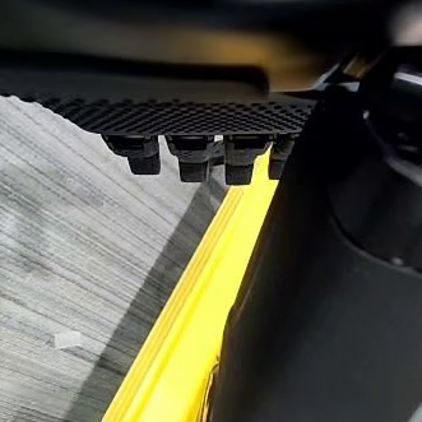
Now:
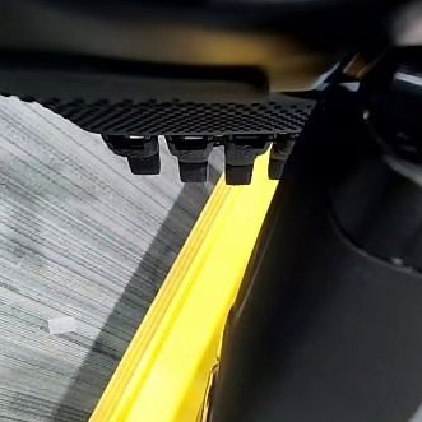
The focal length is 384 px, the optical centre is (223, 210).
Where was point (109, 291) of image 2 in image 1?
[114, 306]
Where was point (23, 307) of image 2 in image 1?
[30, 322]
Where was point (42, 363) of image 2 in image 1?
[47, 378]
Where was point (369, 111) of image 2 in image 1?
on the gripper
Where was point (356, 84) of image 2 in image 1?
on the gripper
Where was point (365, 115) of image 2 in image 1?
on the gripper
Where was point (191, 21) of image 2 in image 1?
on the gripper
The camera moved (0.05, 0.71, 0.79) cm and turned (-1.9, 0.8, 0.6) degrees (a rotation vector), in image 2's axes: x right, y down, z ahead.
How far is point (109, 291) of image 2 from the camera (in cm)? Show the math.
Match in image 1: (114, 306)
Lens distortion: small
Corrected for the turn = (114, 306) rotated by (1.9, -0.8, -0.6) degrees = (110, 294)
Shift in y = 294 - 291 = 3 px, too small to triangulate
Estimated depth: about 67.6 cm
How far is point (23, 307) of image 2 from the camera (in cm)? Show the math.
Match in image 1: (30, 322)
Lens distortion: small
Corrected for the turn = (30, 322) rotated by (1.9, -0.8, -0.6) degrees = (26, 311)
Shift in y = 311 - 307 = 4 px, too small to triangulate
Estimated depth: about 59.0 cm
